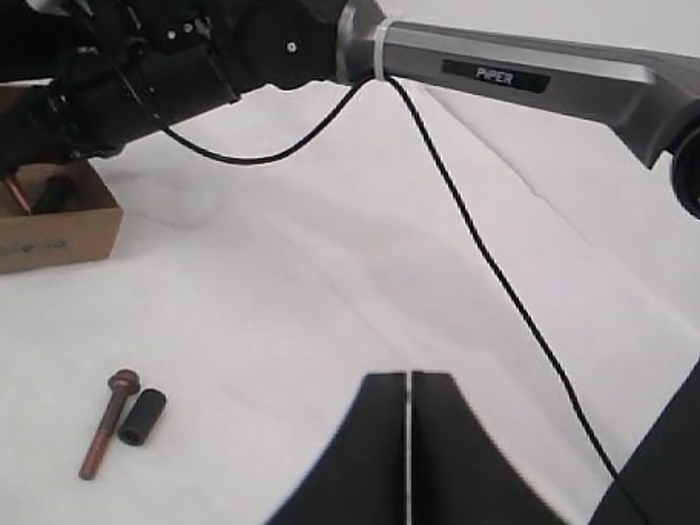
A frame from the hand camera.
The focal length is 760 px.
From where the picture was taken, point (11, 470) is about forty-five centimetres away.
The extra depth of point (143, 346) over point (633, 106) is fourteen centimetres.
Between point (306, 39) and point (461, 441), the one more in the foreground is point (461, 441).
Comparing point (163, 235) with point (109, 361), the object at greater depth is point (163, 235).
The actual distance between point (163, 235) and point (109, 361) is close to thirteen centimetres.
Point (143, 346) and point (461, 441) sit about forty-seven centimetres from each other.
